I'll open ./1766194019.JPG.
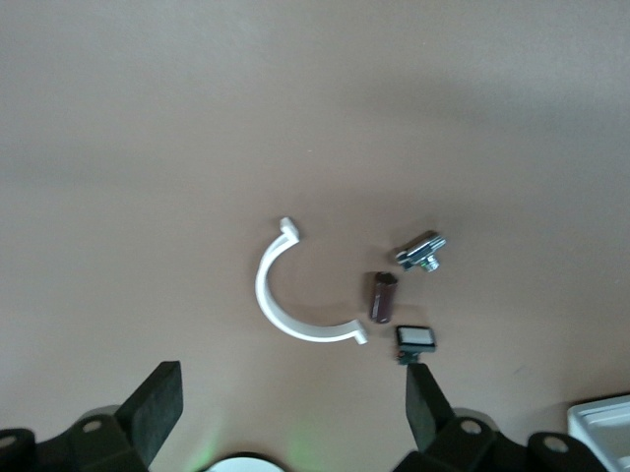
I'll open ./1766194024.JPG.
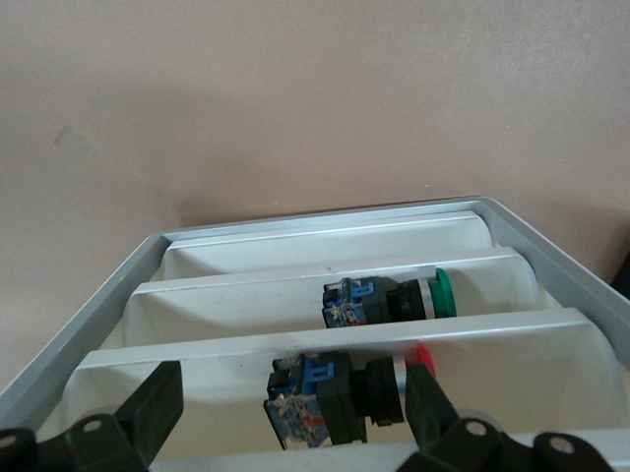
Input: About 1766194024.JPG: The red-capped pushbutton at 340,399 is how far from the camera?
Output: Roughly 16.5 cm from the viewpoint.
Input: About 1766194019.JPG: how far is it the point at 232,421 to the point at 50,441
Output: roughly 55.5 cm
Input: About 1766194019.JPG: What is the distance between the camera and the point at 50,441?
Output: Depth: 10.7 cm.
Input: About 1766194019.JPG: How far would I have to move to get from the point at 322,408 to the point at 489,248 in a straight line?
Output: They're about 34.7 cm apart.
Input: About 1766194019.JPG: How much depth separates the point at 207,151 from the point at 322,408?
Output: 17.3 cm.
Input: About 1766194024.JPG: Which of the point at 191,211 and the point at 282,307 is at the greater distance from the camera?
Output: The point at 191,211 is further away.
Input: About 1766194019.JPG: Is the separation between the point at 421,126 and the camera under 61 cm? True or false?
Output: true
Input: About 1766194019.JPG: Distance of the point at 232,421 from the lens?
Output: It's about 60.6 cm away.
